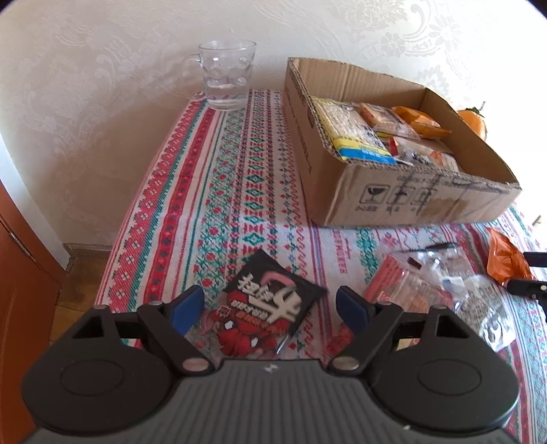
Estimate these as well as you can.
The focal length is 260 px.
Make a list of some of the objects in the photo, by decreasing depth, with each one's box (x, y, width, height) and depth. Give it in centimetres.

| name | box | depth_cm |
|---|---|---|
| clear plastic packet | [359, 103, 61, 36] | 27.8 |
| clear glass mug | [182, 40, 74, 71] | 27.5 |
| clear plastic packet | [390, 137, 70, 35] | 25.3 |
| clear plastic packet | [312, 97, 85, 67] | 24.8 |
| cardboard box | [283, 58, 238, 169] | 17.0 |
| black snack packet | [215, 249, 111, 110] | 14.9 |
| red snack packet | [321, 324, 32, 42] | 14.8 |
| clear plastic packet | [363, 254, 102, 59] | 14.3 |

